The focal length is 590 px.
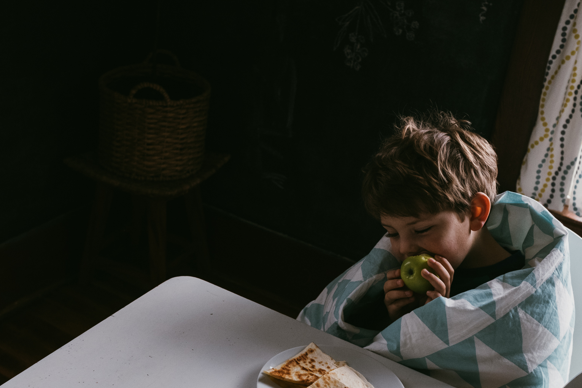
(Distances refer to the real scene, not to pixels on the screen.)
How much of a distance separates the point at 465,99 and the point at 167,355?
1281 mm

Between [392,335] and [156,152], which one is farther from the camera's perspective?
[156,152]

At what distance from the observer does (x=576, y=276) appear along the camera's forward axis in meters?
1.21

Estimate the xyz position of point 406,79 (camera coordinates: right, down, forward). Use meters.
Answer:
(0.36, -0.36, 1.89)

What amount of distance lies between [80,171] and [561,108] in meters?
1.53

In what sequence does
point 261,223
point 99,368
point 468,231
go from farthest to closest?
point 261,223 > point 468,231 > point 99,368

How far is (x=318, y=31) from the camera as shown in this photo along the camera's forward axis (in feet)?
6.53

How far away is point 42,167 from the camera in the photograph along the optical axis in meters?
2.09

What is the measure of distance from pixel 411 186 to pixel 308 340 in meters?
0.37

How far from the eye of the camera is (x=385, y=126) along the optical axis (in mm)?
1970

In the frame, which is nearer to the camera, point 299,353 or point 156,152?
point 299,353

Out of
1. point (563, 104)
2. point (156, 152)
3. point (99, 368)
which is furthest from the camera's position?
point (156, 152)

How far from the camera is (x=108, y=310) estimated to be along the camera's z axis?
7.13 feet

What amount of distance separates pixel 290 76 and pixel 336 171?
37 centimetres

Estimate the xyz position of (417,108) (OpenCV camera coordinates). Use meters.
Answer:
(0.40, -0.27, 1.90)

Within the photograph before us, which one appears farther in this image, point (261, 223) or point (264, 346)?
point (261, 223)

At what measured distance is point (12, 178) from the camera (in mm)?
1990

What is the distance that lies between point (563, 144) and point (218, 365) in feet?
4.02

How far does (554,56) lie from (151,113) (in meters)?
1.20

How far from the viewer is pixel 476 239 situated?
1279 millimetres

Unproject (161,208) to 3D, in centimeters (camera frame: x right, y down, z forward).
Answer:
(-45, 5, 204)

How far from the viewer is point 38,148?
6.73 feet

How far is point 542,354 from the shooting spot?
3.31 feet
